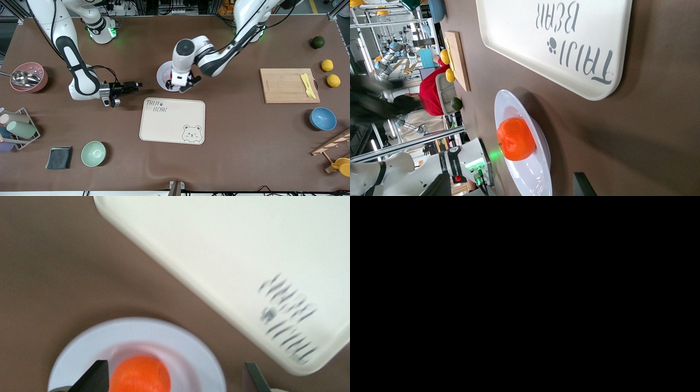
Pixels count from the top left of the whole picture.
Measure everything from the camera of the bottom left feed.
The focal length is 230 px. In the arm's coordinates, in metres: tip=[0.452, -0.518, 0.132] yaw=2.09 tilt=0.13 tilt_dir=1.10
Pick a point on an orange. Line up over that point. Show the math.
Orange: at (140, 386)
Going straight down, the gripper lands at: (175, 317)
Gap right in the image ≈ -0.038 m
Gap up in the image ≈ -0.055 m
Image right, in the arm's axes = (cos(yaw), sin(yaw)) = (cos(2.09), sin(2.09)) = (-0.496, 0.868)
Image up, in the arm's axes = (-sin(yaw), cos(yaw)) = (-0.868, -0.496)
Move = gap right × image right + gap up × image up = -0.038 × (-0.496, 0.868) + (-0.055) × (-0.868, -0.496) = (0.067, -0.006) m
Goal = tip + move = (0.452, -0.518) + (0.067, -0.006) = (0.519, -0.524) m
Distance to move = √(0.067² + (-0.006)²) = 0.067 m
Lined up already (within 0.02 m)? 0.067 ≥ 0.02, so no
